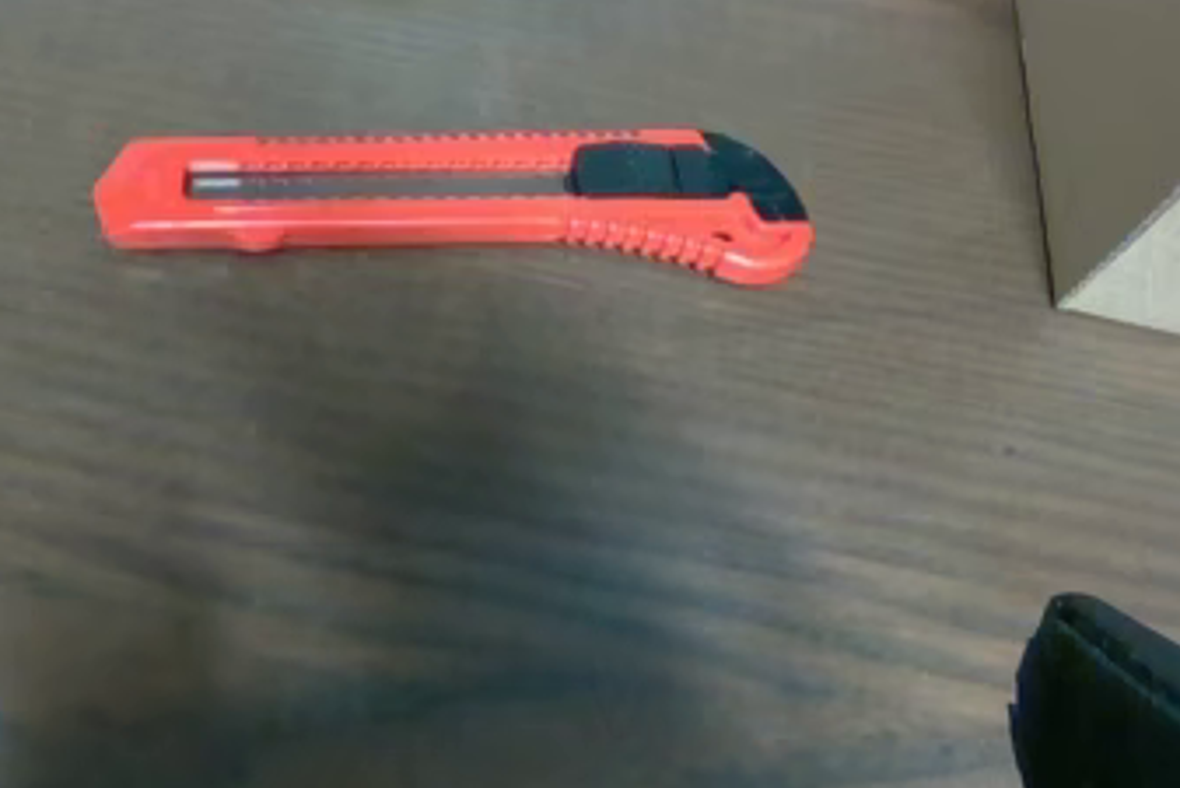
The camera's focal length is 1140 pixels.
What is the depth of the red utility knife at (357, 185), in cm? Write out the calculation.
Real span ≈ 14.4 cm
Endpoints: (107, 171), (803, 211)
Span in pixels = √((803 − 107)² + (211 − 171)²) = 697 px
Depth = focal length × real span / span in pixels = 1140 × 14.4 / 697 = 23.6 cm
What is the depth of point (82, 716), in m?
0.179
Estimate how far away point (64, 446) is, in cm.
20.3
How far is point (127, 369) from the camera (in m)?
0.213
